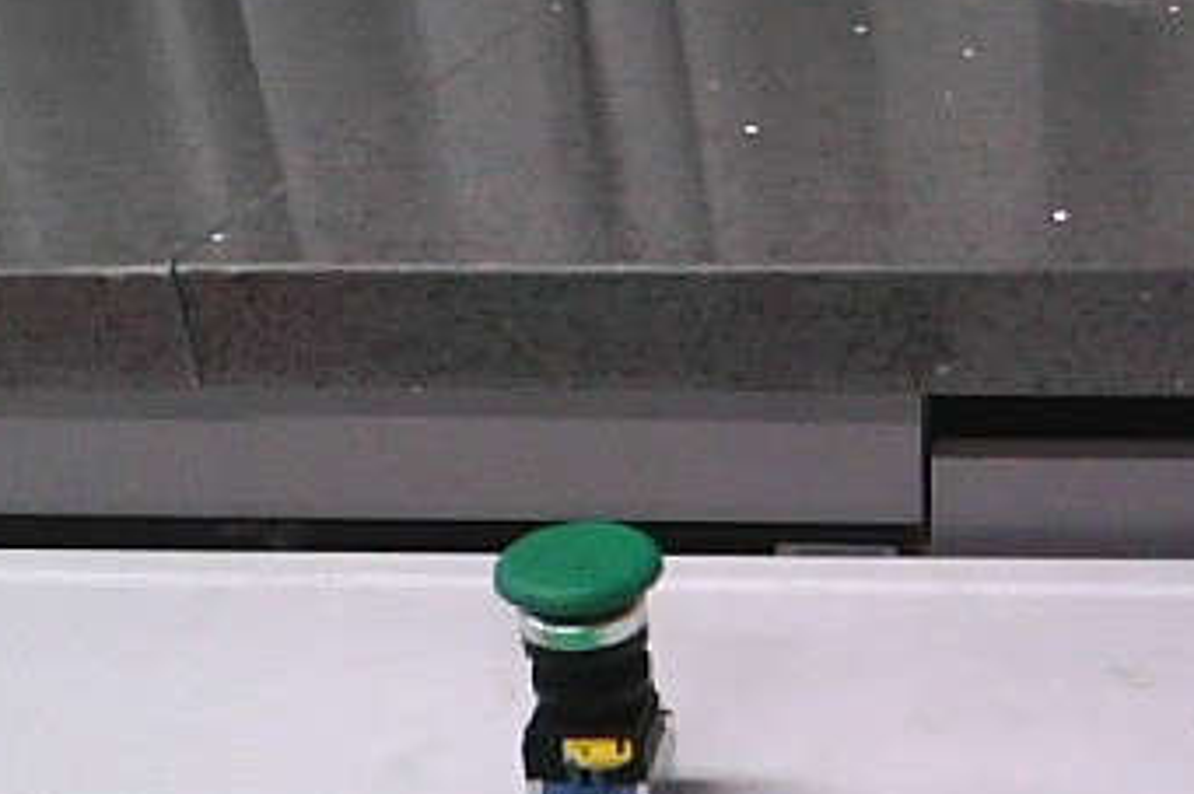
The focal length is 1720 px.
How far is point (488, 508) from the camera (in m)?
0.570
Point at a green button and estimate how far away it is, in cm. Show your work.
Location: (579, 571)
Endpoints: (498, 570), (660, 570)
Size in the image = 660 - 498 = 162 px
Real size ≈ 3.6 cm
Depth = focal length · real size / size in the image = 1720 · 3.6 / 162 = 38.2 cm
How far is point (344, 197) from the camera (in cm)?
58.5
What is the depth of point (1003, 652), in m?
0.498
